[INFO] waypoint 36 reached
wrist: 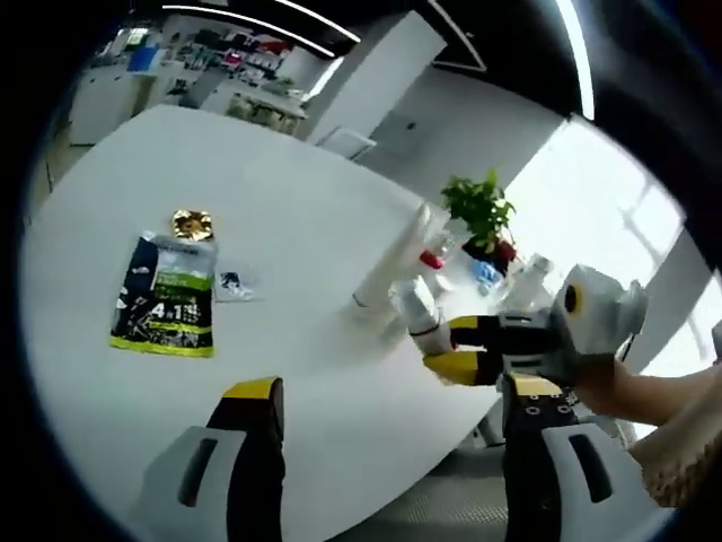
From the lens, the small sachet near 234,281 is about 0.244 meters away.
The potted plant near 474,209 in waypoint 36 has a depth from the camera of 0.936 meters.
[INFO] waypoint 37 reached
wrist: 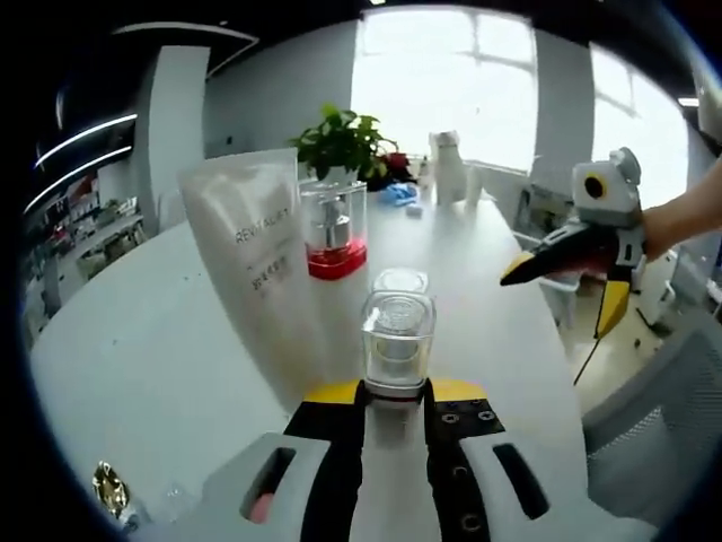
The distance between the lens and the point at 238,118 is 1.984 meters.
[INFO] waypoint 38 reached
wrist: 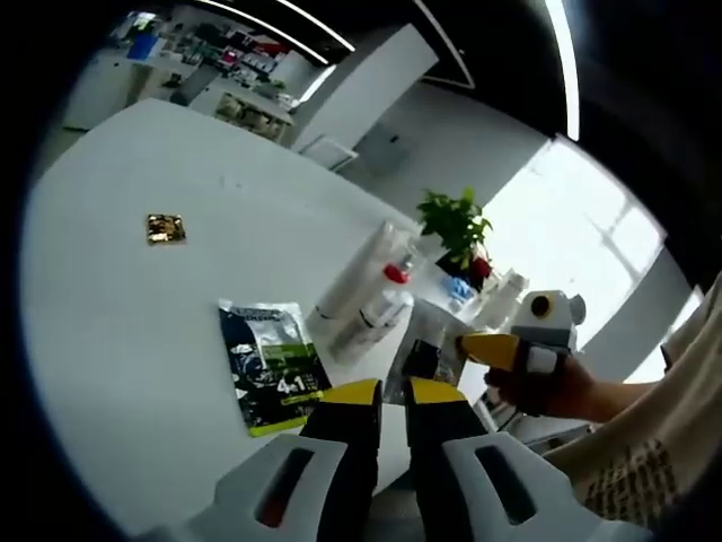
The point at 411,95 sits 2.879 meters from the camera.
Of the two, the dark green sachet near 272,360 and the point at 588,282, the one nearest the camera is the dark green sachet near 272,360.
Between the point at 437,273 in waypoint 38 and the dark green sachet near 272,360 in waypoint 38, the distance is 0.890 meters.
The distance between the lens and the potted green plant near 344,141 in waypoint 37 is 0.734 meters.
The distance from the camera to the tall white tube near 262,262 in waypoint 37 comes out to 0.077 meters.
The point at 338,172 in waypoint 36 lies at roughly 0.834 meters from the camera.
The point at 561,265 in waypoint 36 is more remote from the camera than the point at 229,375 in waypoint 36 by 1.645 meters.
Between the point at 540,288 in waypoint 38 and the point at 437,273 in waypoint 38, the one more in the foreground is the point at 437,273 in waypoint 38.
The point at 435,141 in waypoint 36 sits 2.600 meters from the camera.
